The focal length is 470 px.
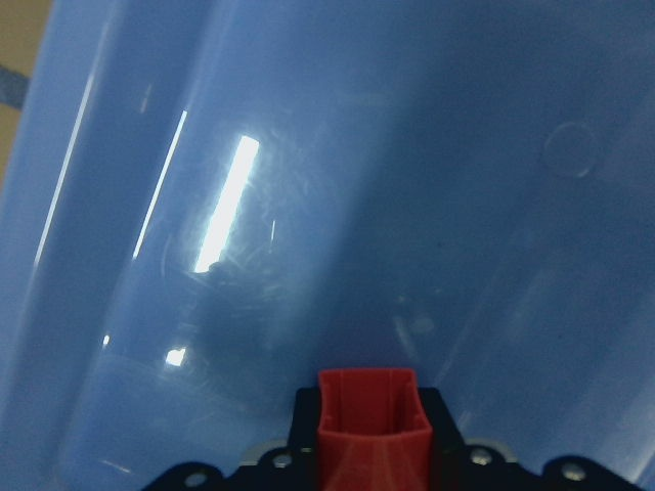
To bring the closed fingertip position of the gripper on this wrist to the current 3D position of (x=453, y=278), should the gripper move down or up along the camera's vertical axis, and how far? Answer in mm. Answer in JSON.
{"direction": "up", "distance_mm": 48}

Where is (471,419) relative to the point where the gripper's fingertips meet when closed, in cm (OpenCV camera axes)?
(3.6, 0.1, 0.1)

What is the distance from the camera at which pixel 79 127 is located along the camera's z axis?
0.108 metres

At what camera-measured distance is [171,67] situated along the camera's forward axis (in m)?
0.124

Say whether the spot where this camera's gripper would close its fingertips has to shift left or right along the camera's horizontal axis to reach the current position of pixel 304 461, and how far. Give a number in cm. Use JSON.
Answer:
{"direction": "left", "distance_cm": 1.9}

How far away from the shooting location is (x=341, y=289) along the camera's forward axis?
148 mm

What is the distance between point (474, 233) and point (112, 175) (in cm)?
10.4

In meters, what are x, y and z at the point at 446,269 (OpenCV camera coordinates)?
(0.036, 0.007, 0.147)

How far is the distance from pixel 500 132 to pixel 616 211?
44 millimetres

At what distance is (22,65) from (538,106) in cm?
14.4

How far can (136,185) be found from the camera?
0.435 feet

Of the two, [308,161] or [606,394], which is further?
[606,394]

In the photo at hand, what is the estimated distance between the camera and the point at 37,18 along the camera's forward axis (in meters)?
0.125

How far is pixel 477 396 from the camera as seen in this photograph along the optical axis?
159 millimetres

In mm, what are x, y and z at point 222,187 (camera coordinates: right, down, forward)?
(-31, -17, 139)

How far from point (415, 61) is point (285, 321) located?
3.39 inches

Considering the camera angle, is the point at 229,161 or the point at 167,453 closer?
the point at 229,161

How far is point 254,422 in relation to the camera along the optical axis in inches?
6.26

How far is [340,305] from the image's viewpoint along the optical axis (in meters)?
0.150

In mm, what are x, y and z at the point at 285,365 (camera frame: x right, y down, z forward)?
(-15, 38, 154)

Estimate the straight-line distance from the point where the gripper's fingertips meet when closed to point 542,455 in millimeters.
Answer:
65

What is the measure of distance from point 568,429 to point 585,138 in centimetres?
9.9

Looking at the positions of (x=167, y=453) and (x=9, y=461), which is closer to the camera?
(x=9, y=461)

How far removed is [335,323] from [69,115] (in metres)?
0.092

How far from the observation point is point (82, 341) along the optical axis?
0.143 m
